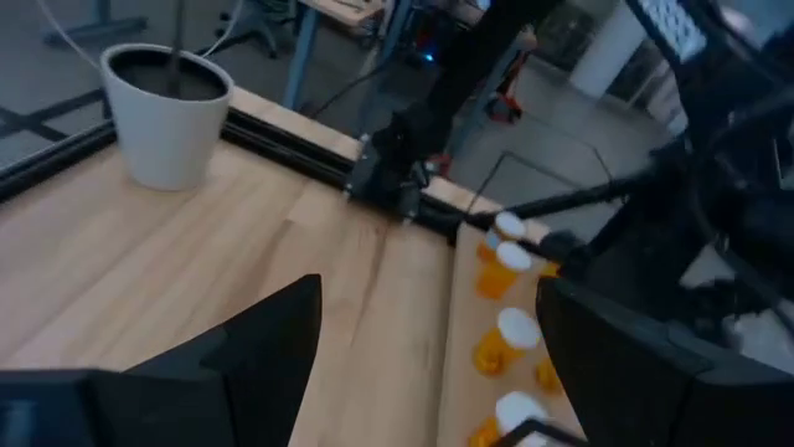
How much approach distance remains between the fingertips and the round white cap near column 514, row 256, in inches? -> 14.7 inches
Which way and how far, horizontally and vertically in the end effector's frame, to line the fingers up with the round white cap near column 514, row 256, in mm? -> 135 millimetres right, 154 millimetres down
